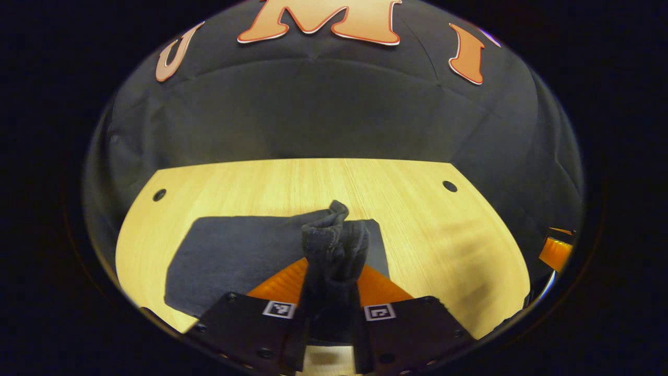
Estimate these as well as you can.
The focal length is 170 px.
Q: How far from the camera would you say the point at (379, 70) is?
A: about 0.270 metres
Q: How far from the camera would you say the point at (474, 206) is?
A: about 0.381 metres
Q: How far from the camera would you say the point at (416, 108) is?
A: about 0.351 metres
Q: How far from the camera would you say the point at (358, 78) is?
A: about 0.293 metres
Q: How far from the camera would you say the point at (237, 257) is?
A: about 0.218 metres
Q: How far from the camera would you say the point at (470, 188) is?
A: about 0.449 metres
